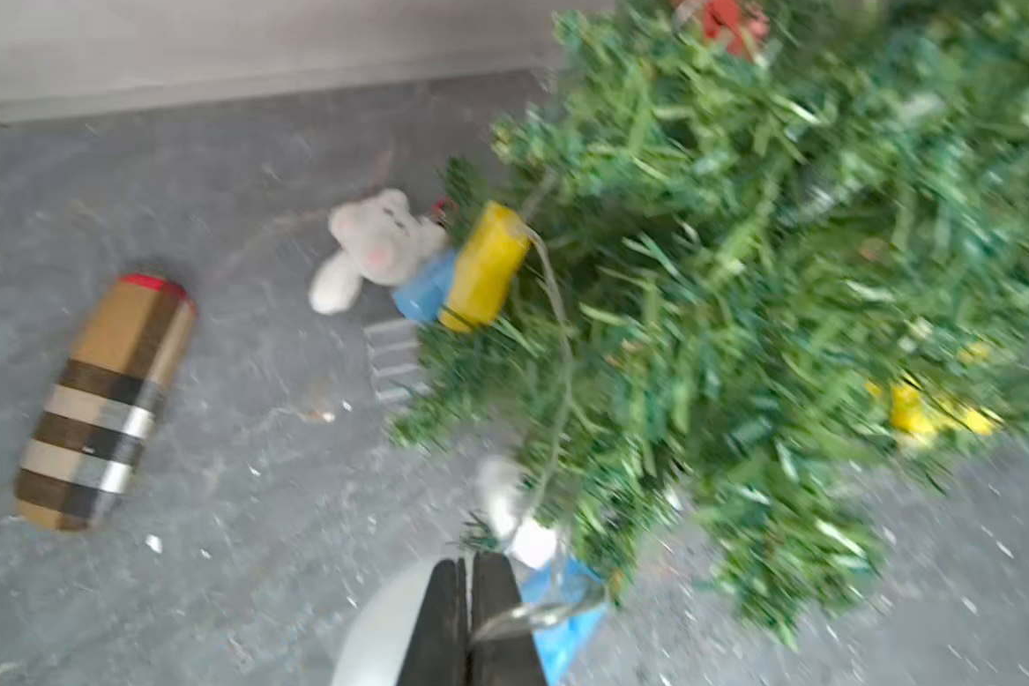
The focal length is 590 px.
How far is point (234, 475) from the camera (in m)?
0.41
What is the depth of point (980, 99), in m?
0.13
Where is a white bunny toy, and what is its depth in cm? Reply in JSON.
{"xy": [388, 242], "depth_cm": 43.4}
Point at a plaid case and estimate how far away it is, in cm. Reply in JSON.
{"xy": [100, 414], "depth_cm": 38.1}
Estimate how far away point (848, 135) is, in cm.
15.0
